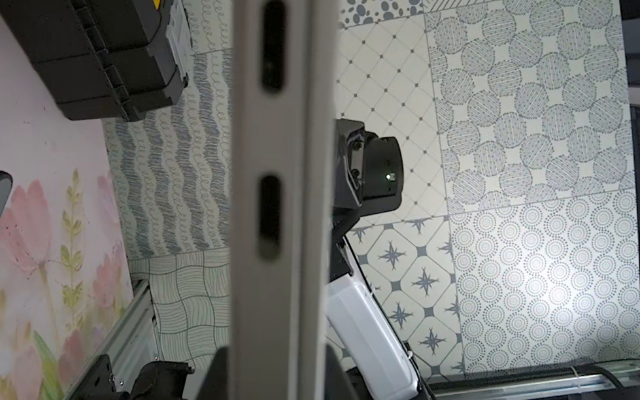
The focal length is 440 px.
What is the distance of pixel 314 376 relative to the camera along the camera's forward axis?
2.45 inches

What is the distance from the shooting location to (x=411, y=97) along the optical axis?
2.590 ft

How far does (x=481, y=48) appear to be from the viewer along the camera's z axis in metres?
0.772

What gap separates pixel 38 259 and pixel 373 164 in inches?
16.35

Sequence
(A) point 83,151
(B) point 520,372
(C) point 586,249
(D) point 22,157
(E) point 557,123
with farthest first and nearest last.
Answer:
(B) point 520,372, (C) point 586,249, (E) point 557,123, (A) point 83,151, (D) point 22,157

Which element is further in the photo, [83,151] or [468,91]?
[468,91]

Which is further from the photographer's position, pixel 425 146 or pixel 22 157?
pixel 425 146

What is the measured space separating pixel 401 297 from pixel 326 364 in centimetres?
81.4

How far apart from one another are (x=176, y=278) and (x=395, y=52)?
1.874ft

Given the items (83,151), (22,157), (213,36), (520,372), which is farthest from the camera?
(520,372)

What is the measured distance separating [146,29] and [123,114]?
0.126 m

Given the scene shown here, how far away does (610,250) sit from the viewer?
87.4cm

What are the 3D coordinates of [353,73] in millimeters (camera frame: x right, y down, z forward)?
(57, -217, 779)

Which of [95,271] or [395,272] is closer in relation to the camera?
[95,271]

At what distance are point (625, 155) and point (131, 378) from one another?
3.012 ft

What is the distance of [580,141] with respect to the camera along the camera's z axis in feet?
2.683

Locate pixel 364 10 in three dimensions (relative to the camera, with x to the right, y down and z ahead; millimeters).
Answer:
(77, -318, 751)

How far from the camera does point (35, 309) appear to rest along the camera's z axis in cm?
51.4

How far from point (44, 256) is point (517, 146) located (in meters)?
0.761

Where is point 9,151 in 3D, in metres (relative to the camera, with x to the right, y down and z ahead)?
(-0.362, -0.052, 0.475)

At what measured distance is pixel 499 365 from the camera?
929 mm

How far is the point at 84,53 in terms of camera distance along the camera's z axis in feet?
1.684

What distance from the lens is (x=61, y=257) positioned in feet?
1.878
